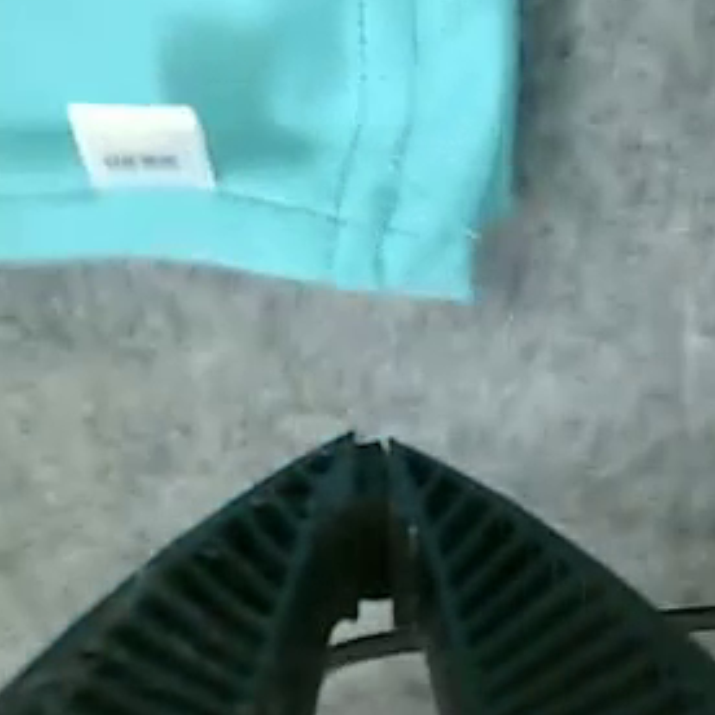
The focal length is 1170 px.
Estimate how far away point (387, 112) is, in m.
0.15
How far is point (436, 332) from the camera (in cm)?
17.4
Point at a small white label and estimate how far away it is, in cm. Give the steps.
Location: (138, 146)
Edges: (79, 147), (206, 144)
Span in pixels = √((206 − 79)² + (147 − 144)²) = 127 px
Real span ≈ 1.7 cm
Distance = focal length × real span ÷ span in pixels = 1170 × 1.7 ÷ 127 = 15.7 cm
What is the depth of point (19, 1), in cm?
14.8
